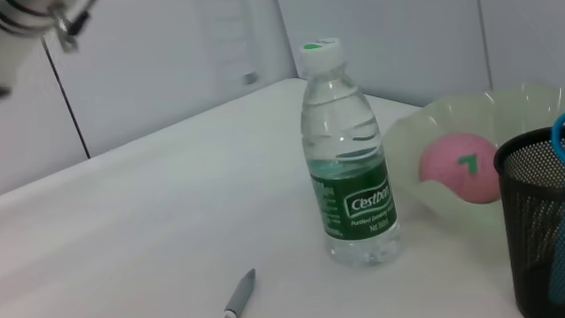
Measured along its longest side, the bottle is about 17.7 centimetres.
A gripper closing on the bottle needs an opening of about 5.6 centimetres.
